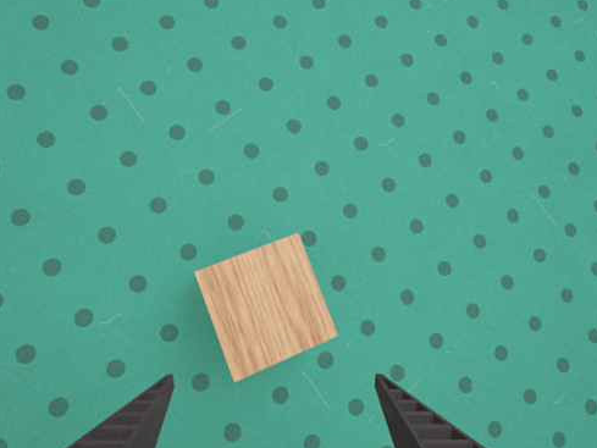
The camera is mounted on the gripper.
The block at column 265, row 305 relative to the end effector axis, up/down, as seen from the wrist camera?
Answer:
Move 1.9 cm up.
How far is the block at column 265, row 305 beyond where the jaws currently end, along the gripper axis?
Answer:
Approximately 2.8 cm.
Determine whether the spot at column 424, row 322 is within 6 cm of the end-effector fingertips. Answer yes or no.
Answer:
no
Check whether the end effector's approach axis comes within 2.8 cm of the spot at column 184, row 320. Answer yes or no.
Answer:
no
